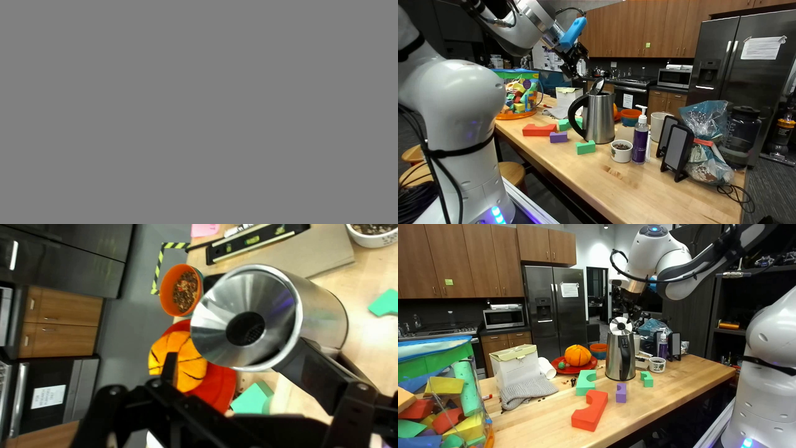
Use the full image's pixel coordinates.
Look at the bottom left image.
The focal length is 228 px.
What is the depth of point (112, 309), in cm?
261.1
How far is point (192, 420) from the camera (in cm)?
8.2
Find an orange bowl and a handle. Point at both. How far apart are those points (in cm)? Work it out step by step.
Orange bowl: at (168, 292), depth: about 55.6 cm
Handle: at (314, 373), depth: about 14.5 cm
Difference in the image plane: about 19.7 cm
Depth difference = 55.6 - 14.5 = 41.1 cm
Distance = sqrt(difference in the image plane^2 + depth difference^2) = sqrt(19.7^2 + 41.1^2) = 45.6 cm
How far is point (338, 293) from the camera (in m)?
0.385
